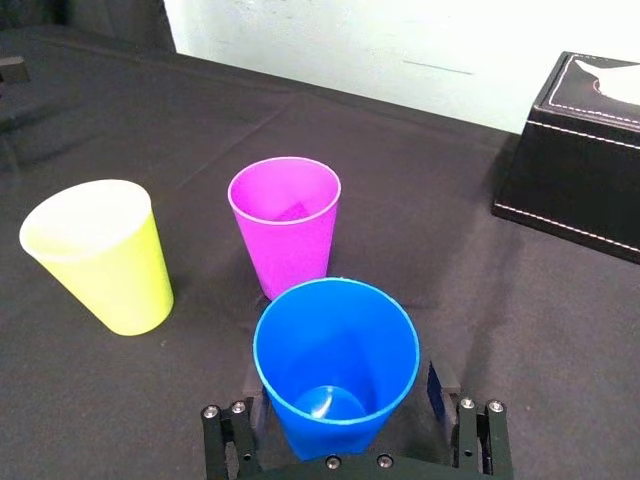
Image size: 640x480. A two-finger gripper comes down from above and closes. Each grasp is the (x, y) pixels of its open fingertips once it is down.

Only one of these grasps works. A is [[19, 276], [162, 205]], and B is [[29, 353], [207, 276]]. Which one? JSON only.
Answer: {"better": "A", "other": "slips"}

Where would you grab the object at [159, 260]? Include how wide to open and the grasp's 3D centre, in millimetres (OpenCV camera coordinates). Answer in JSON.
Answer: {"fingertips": [[29, 291], [178, 223]], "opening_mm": 85, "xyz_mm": [-123, 5, 226]}

